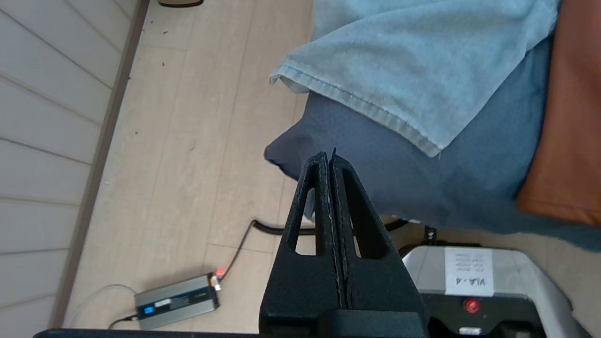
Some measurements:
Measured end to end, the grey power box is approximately 0.244 m.
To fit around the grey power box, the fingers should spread 0.110 m.
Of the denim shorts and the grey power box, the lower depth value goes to the denim shorts.
